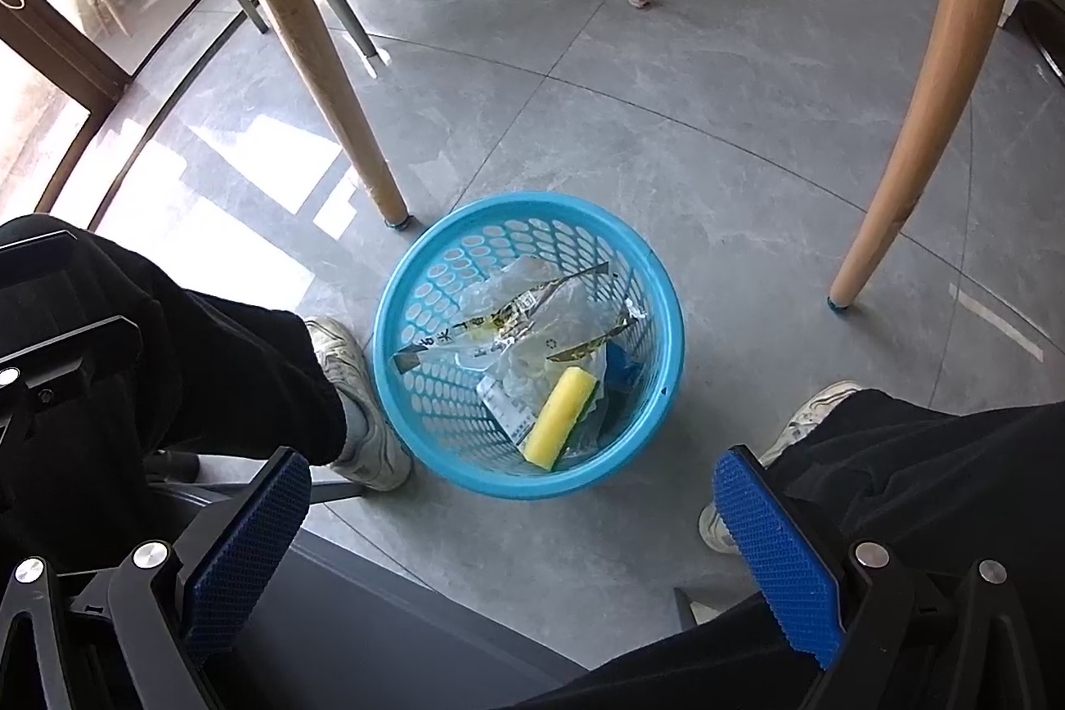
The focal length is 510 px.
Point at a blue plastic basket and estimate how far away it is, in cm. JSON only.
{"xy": [434, 410], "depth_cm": 49.0}
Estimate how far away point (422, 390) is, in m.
0.485
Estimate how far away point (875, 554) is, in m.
0.063
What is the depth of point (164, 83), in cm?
113.2
